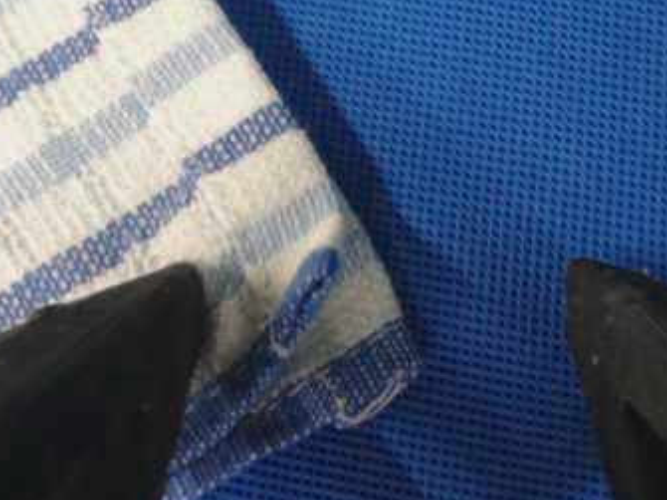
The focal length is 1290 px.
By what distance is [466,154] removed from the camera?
0.566 ft

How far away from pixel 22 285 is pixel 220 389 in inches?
1.23

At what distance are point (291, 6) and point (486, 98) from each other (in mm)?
31

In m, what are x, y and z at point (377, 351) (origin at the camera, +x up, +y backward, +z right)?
(-0.013, -0.163, 0.006)

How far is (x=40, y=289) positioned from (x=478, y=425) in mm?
62

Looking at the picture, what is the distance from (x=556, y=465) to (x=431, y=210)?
37 mm

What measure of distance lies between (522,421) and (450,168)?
0.035 metres

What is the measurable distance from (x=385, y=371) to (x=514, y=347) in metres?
0.017

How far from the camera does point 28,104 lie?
175 mm

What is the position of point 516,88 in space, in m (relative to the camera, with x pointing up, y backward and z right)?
(0.022, -0.175, 0.025)

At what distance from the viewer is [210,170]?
0.552ft

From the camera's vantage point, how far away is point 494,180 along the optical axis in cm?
17.1

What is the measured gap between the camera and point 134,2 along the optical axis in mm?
176

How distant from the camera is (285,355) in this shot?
0.162 m

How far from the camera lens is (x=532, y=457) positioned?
16.2cm

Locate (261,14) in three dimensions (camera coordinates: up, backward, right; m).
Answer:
(0.033, -0.182, -0.010)

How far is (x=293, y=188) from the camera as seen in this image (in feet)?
0.543

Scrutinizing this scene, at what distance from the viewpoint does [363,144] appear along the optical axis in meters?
0.175
